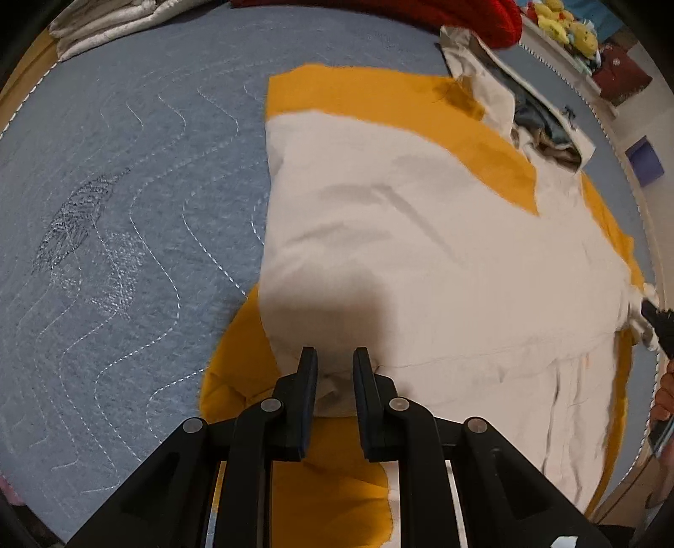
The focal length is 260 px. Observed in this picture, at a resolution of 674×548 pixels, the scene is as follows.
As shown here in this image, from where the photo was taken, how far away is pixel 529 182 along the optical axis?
0.636ft

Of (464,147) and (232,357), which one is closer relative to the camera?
(232,357)

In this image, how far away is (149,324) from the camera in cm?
13.8

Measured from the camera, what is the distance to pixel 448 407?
14.4 cm

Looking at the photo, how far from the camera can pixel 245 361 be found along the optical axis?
13.0cm

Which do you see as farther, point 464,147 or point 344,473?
point 464,147

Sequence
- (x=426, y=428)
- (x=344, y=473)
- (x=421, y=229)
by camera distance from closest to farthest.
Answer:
(x=426, y=428) → (x=344, y=473) → (x=421, y=229)

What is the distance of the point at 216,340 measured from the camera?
14.6 cm

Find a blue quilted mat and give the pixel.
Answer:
(126, 168)

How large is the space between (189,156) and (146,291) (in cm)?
11.3

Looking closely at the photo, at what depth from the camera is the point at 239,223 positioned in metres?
0.165

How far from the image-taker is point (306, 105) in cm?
15.2

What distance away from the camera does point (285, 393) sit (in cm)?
8.8

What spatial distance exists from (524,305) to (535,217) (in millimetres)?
96

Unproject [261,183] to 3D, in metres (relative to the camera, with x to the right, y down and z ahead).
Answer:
(-0.055, -0.075, 0.173)

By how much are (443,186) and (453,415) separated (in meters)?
0.159

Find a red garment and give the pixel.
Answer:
[484, 16]

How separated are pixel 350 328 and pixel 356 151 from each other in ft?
0.351

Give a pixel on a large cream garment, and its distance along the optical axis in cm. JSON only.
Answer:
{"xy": [421, 252], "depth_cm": 15.4}

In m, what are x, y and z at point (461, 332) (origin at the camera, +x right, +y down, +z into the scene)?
(0.082, 0.030, 0.154)
